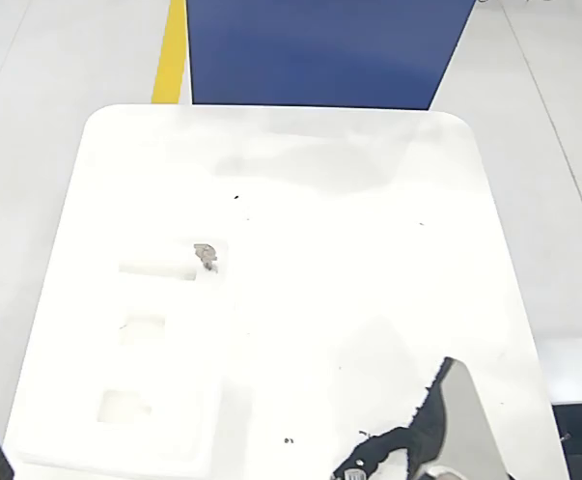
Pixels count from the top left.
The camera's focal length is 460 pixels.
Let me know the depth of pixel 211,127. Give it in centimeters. Maybe 75.4 cm.
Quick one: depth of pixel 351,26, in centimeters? The depth is 76.8 cm.
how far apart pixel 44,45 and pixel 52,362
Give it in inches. They're about 71.8 in apart.
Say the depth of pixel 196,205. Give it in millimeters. I'd say 655 mm.
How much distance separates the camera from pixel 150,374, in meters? 0.460 m, roughly.
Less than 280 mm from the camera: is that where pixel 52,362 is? No.
